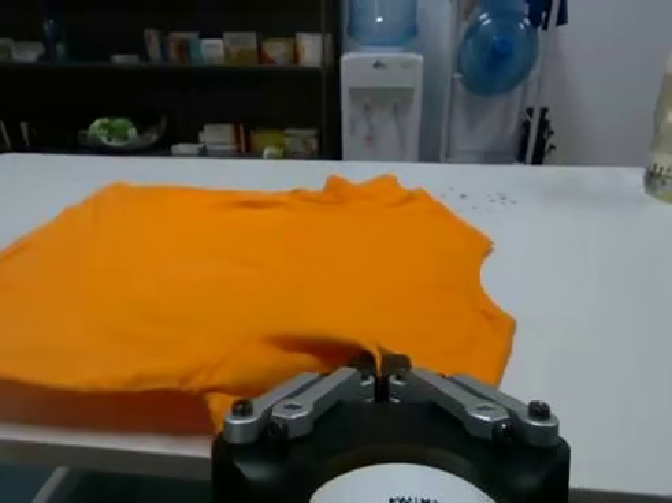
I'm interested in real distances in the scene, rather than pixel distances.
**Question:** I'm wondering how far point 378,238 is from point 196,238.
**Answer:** 21.4 centimeters

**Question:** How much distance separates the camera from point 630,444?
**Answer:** 26.9 centimeters

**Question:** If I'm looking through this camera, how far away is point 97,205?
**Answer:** 62.6 centimeters

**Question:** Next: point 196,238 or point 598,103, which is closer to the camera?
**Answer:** point 196,238

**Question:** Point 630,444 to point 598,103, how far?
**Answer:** 198.9 centimeters

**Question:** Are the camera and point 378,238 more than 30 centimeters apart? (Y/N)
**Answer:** Y

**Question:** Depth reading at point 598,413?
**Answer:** 29.2 centimeters

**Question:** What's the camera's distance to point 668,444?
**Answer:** 26.8 centimeters

